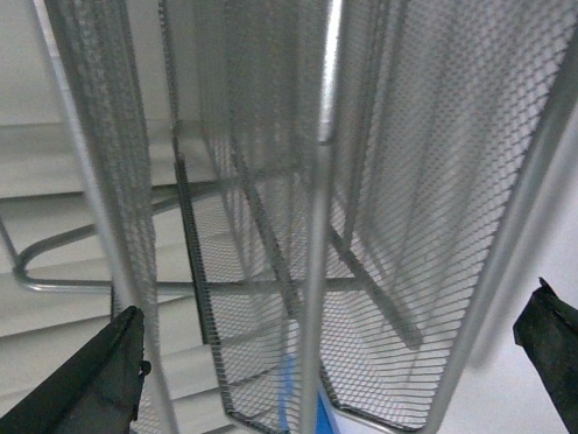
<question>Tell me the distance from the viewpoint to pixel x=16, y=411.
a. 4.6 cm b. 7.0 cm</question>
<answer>b. 7.0 cm</answer>
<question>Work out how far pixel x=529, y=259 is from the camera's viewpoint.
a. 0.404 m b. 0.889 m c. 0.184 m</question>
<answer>c. 0.184 m</answer>
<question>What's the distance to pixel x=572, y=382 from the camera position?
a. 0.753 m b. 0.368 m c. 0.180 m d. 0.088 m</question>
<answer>d. 0.088 m</answer>
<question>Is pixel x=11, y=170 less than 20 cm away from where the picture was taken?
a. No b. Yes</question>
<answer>a. No</answer>
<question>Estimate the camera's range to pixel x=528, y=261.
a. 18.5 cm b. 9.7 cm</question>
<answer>a. 18.5 cm</answer>
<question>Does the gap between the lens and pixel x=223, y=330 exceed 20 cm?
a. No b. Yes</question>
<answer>b. Yes</answer>
